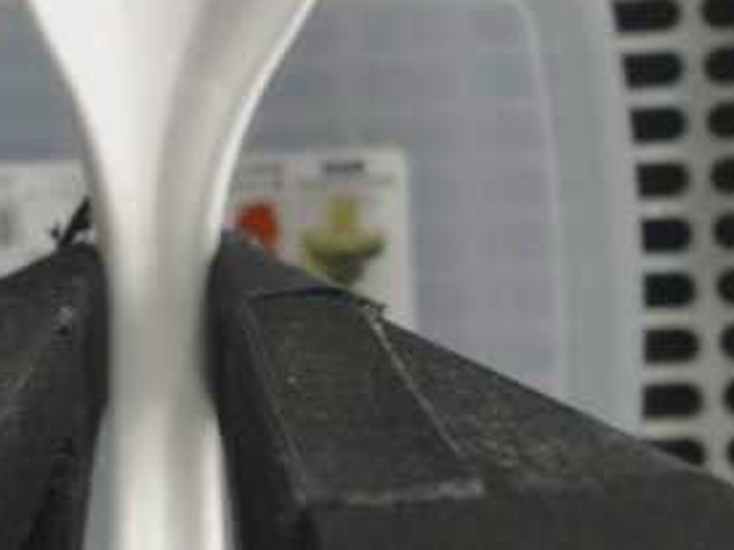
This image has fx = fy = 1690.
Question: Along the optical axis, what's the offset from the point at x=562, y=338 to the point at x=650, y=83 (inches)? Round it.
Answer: 3

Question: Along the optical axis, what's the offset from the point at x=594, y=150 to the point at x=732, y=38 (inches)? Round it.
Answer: 3

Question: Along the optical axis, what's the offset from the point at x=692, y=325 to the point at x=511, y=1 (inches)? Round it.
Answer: -3

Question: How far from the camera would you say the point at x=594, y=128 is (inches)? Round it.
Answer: 14

